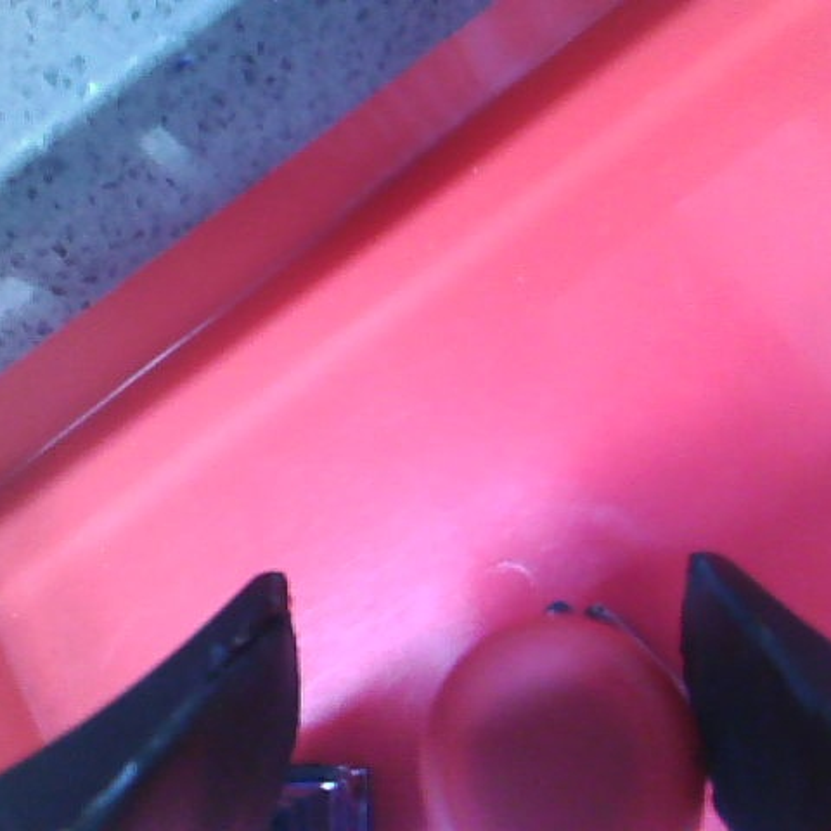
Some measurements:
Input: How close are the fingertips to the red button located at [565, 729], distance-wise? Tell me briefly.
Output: Estimated at 0.017 meters.
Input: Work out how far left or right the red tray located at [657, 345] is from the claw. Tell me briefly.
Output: Close to 0.038 meters right.
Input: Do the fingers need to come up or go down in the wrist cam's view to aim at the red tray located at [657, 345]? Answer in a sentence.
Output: Go up.
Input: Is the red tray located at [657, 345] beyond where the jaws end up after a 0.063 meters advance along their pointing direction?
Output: Yep
